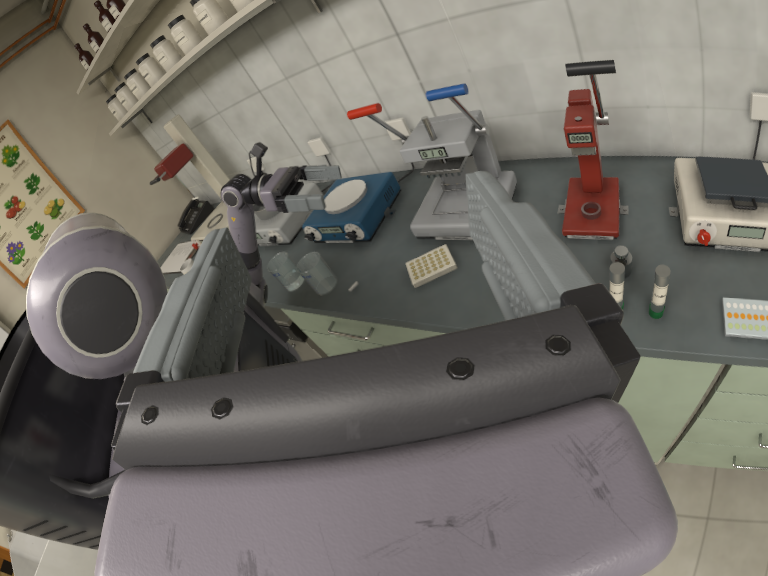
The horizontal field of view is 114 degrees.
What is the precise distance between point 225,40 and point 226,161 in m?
0.674

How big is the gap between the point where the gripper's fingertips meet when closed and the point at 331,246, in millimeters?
1032

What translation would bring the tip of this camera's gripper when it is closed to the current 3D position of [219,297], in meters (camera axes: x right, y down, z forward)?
(-0.044, 0.027, -0.025)

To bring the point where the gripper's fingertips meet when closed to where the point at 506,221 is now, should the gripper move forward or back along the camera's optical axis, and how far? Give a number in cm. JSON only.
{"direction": "back", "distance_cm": 4.0}

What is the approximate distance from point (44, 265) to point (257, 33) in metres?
1.138

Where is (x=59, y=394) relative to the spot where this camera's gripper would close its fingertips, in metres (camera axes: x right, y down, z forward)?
(-0.376, 0.152, 0.182)

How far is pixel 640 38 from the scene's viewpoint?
0.599m

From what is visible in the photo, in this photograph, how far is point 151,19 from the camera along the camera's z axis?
1064 mm

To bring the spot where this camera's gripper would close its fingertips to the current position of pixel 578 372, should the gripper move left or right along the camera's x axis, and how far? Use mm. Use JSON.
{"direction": "right", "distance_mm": 45}

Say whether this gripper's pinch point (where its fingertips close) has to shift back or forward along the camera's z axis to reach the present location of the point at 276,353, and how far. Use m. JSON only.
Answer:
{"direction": "forward", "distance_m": 0.395}

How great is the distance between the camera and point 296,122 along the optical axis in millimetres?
1288

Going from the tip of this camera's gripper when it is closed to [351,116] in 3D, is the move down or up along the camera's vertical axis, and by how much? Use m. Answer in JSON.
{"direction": "up", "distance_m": 0.352}

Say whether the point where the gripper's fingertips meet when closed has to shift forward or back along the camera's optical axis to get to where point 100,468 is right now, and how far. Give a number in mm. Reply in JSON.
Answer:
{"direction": "forward", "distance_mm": 185}

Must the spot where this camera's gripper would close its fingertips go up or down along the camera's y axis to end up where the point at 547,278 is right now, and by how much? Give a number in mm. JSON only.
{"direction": "down", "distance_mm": 22}

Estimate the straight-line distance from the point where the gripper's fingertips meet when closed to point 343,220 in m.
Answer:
0.947

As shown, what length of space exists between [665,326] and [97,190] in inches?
92.22

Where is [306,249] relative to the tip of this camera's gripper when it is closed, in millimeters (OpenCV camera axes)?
(-237, -101, 1072)

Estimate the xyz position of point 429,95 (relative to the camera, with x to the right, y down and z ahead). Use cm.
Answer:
(8.7, -36.7, 66.9)

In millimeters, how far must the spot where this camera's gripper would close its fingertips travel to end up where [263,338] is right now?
424

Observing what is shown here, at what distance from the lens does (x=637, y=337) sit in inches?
22.53
